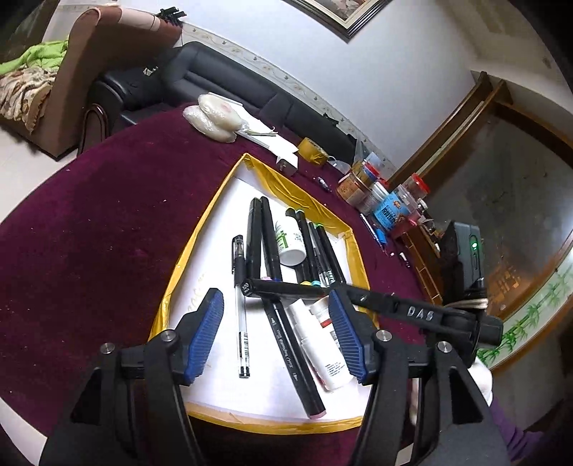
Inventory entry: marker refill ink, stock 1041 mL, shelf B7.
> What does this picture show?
A black robotic gripper reaches over a white tray with a yellow rim holding pens, markers and small bottles on a maroon-covered surface, with sofas and jars in the background.
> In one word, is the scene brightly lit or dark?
Bright
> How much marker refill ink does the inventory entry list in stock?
1041 mL
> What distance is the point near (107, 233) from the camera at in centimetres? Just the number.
14.1
